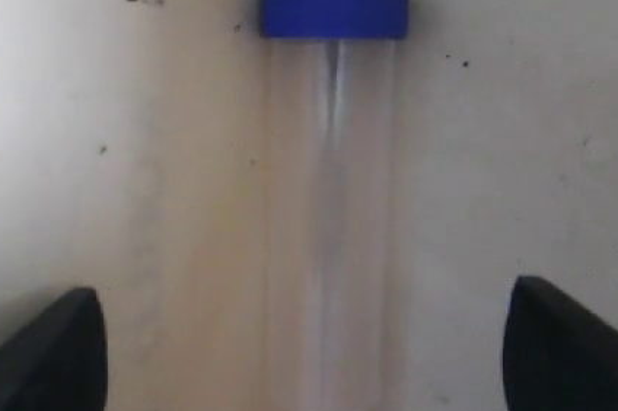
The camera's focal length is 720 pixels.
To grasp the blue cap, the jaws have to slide right.
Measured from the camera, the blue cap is 150 millimeters away.
